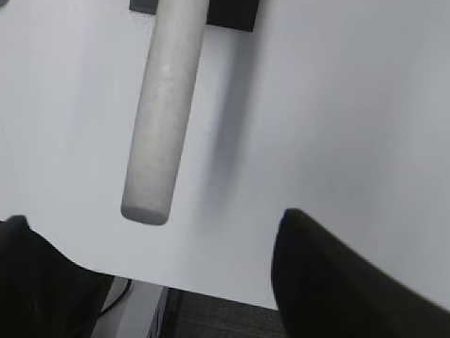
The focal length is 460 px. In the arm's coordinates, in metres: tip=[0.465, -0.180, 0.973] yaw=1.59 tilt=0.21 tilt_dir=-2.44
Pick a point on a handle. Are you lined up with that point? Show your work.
Handle: pixel (163, 85)
Going straight down, the gripper lands at: (170, 189)
Gap right in the image ~ -0.003 m
Gap up in the image ~ 0.037 m
Image right, in the arm's axes = (cos(yaw), sin(yaw)) = (cos(1.59), sin(1.59)) = (-0.019, 1.000)
Image up, in the arm's axes = (-sin(yaw), cos(yaw)) = (-1.000, -0.019)
Move = gap right * image right + gap up * image up = -0.003 * (-0.019, 1.000) + 0.037 * (-1.000, -0.019) = (-0.037, -0.004) m
Goal = tip + move = (0.465, -0.180) + (-0.037, -0.004) = (0.428, -0.184) m
Length of the move = sqrt((-0.037)**2 + (-0.004)**2) = 0.037 m
Lined up (within 0.02 m)? 0.037 >= 0.02, so no
